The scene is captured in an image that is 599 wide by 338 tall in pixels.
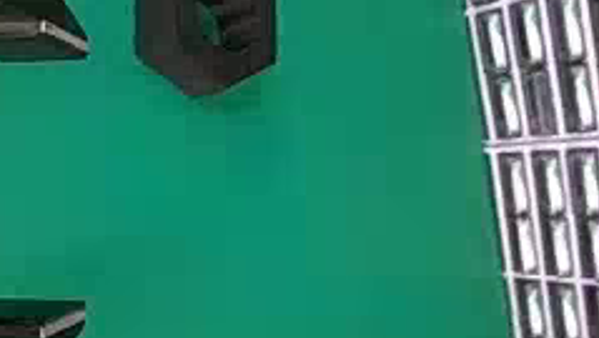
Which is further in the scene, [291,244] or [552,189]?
[552,189]

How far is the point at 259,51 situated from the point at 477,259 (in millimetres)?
411

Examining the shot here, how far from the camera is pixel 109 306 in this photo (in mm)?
342

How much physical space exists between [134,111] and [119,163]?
3.7cm

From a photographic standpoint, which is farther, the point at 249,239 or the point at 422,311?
the point at 422,311

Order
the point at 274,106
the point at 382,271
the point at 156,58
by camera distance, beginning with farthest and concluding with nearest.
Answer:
1. the point at 382,271
2. the point at 274,106
3. the point at 156,58

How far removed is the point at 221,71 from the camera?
0.352 m

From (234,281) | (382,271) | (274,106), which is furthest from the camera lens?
(382,271)

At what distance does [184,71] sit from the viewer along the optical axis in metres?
0.357

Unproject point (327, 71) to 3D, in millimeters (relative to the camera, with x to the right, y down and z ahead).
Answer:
(25, -88, 488)

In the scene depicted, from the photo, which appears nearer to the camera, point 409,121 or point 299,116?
point 299,116

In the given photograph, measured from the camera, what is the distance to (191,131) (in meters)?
0.391

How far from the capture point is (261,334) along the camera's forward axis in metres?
0.420

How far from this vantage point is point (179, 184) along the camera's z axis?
0.381 meters

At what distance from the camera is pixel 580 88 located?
0.572 m

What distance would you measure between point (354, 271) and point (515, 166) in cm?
27.1

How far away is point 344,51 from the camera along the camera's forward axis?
505 mm

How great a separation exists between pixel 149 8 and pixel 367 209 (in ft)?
0.887

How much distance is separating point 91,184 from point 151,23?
0.107 meters

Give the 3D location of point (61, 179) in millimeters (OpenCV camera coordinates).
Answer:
(-143, 6, 329)

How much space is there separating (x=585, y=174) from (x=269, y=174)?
0.368 metres

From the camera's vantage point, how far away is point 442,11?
61.9 cm

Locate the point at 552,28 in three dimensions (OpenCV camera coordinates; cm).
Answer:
(27.4, -15.2, 57.8)
